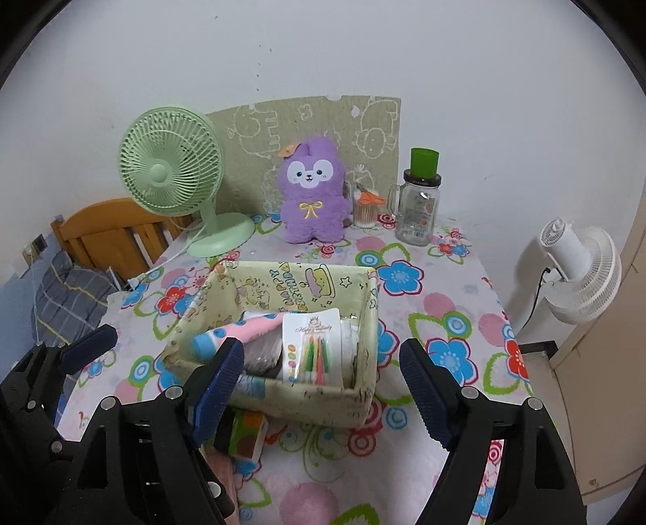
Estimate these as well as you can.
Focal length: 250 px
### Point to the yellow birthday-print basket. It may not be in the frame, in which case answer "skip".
355,399

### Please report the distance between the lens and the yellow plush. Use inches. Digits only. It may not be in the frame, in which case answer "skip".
skip

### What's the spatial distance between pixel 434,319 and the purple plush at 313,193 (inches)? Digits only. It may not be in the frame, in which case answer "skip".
12.1

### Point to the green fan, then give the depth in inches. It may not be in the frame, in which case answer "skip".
173,174, 13.1 inches

